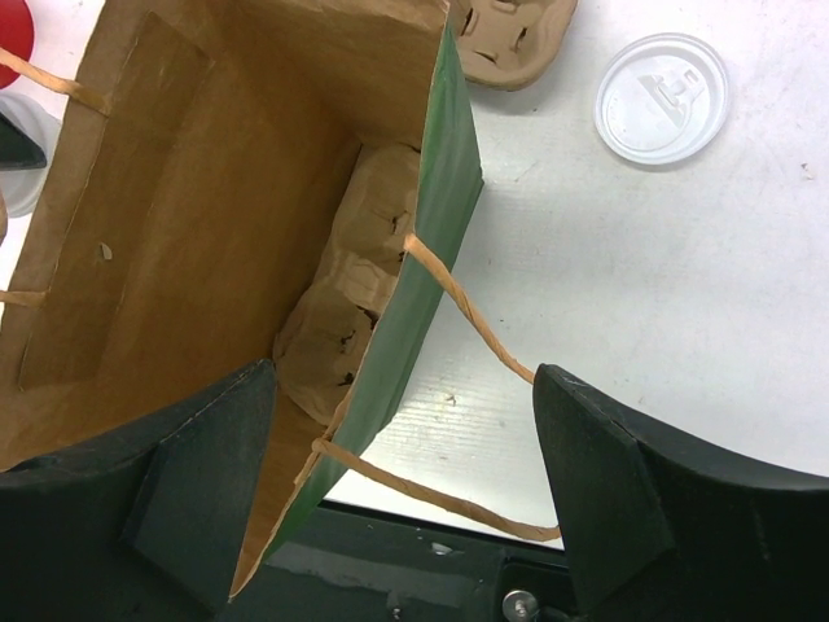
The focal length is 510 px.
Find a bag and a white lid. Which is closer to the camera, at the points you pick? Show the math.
Bag: pixel (194, 249), depth: about 26.4 cm
White lid: pixel (663, 91), depth: about 37.6 cm
Depths: 26.4 < 37.6
Closer: bag
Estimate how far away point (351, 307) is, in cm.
39.9
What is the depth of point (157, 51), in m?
0.191
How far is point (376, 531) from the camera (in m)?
0.438
